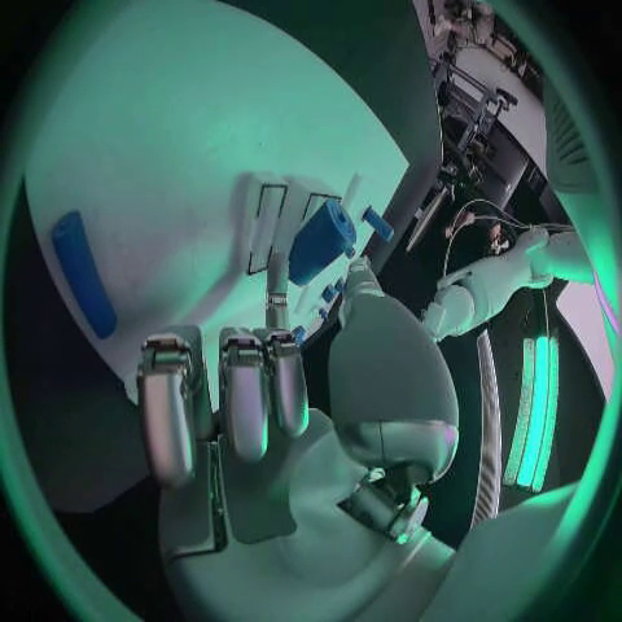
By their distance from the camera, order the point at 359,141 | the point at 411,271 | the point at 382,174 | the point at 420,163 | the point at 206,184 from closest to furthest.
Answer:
the point at 206,184 → the point at 359,141 → the point at 382,174 → the point at 420,163 → the point at 411,271

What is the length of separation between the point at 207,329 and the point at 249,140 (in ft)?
0.40

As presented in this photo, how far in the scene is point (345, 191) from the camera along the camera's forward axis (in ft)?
0.52

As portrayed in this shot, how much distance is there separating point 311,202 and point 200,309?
0.338 ft

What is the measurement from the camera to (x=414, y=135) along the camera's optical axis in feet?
0.58

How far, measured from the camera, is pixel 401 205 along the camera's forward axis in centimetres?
34.0

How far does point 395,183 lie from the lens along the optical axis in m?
0.24

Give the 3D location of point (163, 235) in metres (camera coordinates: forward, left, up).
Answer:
(0.069, 0.073, 0.031)

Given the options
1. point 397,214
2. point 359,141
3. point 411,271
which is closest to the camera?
point 359,141

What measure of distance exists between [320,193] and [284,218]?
29 mm

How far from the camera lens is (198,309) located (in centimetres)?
11.9

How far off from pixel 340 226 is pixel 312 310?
0.22 meters

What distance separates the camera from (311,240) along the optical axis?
0.12 metres

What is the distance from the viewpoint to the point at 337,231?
0.11m

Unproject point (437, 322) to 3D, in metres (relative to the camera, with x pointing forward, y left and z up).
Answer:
(0.295, -0.266, -0.018)

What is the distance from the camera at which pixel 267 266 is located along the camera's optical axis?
0.427 feet

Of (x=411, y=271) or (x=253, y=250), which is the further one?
(x=411, y=271)

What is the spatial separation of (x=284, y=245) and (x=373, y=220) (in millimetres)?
136

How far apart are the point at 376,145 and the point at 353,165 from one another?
4.0cm

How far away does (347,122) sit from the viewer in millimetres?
104

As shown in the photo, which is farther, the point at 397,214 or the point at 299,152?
the point at 397,214

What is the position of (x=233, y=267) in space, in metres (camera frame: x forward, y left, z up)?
(0.122, 0.054, 0.026)

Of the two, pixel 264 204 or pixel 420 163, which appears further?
pixel 420 163
